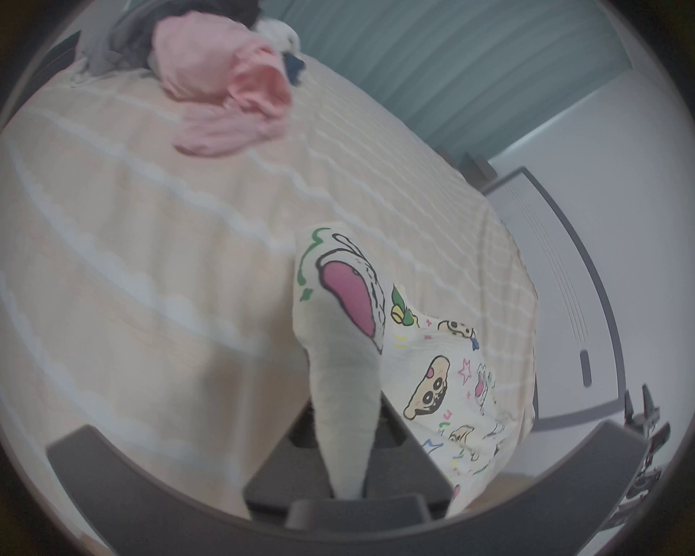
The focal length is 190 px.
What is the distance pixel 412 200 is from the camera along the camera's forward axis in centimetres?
34.2

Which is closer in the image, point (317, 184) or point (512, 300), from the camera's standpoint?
point (317, 184)

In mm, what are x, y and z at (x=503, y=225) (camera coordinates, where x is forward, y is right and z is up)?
(753, 789, 266)

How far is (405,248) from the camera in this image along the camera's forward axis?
24.8 centimetres

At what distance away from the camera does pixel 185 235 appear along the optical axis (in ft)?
0.33

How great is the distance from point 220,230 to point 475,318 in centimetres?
41.6

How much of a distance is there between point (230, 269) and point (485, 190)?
1.64 m

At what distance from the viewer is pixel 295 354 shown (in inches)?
4.56

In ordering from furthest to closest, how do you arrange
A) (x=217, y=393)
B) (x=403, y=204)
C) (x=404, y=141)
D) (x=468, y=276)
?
(x=404, y=141)
(x=468, y=276)
(x=403, y=204)
(x=217, y=393)

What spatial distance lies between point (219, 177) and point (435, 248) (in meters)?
0.32

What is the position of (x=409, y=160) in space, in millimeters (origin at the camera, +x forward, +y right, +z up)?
(478, 184, 343)

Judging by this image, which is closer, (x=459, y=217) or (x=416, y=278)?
(x=416, y=278)

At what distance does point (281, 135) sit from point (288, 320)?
8.71 inches

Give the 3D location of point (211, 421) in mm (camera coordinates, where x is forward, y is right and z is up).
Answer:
(71, -73, -78)

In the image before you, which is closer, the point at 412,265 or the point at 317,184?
the point at 317,184

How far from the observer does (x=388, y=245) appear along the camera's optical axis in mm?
226

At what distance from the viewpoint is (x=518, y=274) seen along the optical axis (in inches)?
20.31

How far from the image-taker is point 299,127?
0.22 m

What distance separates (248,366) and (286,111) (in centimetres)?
27.6

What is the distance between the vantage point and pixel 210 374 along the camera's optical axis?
8.2 centimetres

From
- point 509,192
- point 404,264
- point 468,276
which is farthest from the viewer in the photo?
point 509,192

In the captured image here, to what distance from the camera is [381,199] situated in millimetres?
264

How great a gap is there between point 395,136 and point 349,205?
21.42 inches
